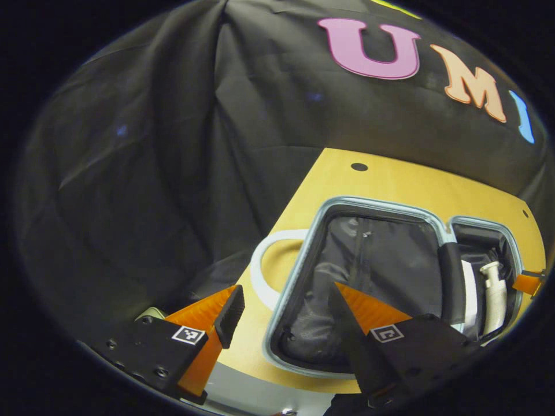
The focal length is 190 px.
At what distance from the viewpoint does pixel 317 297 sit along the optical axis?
0.642 feet

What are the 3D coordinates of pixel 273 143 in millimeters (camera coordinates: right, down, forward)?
(-17, -288, 683)

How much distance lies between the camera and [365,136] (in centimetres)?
54.5

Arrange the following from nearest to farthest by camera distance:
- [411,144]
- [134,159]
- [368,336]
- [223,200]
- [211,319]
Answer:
[368,336] → [211,319] → [134,159] → [411,144] → [223,200]

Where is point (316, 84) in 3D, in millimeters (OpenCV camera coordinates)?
(119, -455, 461)

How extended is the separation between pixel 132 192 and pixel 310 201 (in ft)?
1.58

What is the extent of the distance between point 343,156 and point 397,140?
21.4cm

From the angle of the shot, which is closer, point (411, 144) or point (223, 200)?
point (411, 144)

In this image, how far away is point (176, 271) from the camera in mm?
626

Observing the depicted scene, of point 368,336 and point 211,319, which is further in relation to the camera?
point 211,319

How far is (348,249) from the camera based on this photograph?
25.6 cm

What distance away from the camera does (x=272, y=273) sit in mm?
278

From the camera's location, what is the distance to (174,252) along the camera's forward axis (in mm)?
601

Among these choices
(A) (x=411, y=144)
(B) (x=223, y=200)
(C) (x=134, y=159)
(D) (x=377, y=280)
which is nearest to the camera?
(D) (x=377, y=280)

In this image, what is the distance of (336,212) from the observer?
1.019 ft

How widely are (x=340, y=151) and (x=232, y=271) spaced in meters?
0.78

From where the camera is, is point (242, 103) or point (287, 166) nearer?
point (242, 103)

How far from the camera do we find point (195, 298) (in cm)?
71.8

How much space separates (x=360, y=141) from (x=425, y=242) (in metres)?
0.48

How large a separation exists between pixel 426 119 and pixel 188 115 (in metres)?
0.76

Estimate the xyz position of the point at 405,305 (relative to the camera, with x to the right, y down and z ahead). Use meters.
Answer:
(0.160, 0.140, 0.160)

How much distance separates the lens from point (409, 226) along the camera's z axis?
10.27 inches

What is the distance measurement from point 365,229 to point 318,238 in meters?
0.09
